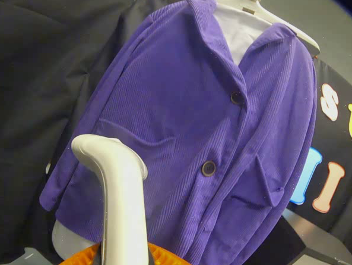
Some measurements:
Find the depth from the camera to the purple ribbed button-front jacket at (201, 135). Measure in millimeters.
About 273 millimeters
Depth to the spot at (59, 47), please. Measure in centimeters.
About 63.1 centimeters
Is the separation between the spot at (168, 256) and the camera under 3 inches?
No
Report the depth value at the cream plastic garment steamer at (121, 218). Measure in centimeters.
About 11.1 centimeters
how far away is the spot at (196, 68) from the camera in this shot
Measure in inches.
About 11.2 inches
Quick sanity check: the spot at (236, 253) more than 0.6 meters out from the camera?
No
